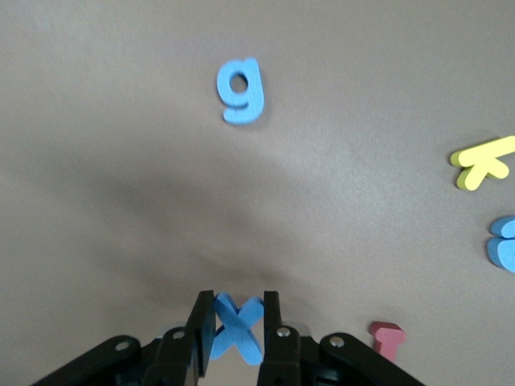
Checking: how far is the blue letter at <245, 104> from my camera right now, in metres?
0.167m
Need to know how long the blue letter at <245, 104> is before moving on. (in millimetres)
34mm
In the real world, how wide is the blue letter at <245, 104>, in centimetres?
2.2cm
